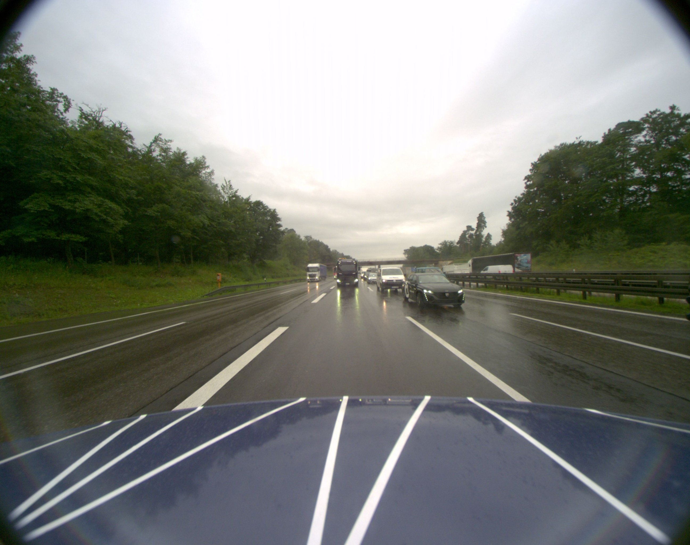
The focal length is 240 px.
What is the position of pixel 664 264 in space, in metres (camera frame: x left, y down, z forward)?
(-6.94, -0.24, 5.29)

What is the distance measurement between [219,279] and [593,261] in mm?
52287

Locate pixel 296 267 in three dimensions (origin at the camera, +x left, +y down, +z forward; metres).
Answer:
(14.59, -2.19, 71.47)

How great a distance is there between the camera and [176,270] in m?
24.2

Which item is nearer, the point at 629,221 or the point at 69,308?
the point at 69,308

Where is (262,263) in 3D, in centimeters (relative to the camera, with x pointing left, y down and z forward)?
(1992, -273, 5773)

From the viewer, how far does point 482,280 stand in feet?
73.1

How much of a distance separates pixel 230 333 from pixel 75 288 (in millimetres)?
13324

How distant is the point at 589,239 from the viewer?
1859 inches

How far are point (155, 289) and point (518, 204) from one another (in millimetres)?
73407

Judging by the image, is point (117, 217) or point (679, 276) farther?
point (117, 217)

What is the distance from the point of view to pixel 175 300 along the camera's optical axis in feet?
55.8

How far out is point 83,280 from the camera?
15.0 meters

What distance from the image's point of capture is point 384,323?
772 centimetres

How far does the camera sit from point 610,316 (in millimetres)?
7781

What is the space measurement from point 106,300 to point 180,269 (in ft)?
36.4

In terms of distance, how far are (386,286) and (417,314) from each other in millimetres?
9159

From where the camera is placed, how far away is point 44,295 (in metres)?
11.8

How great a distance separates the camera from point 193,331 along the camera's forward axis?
760 centimetres

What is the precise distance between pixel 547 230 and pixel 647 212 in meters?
17.9

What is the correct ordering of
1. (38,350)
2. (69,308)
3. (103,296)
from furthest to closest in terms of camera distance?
(103,296) > (69,308) > (38,350)

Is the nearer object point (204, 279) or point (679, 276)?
point (679, 276)

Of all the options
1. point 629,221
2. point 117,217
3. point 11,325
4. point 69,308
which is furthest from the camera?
point 629,221
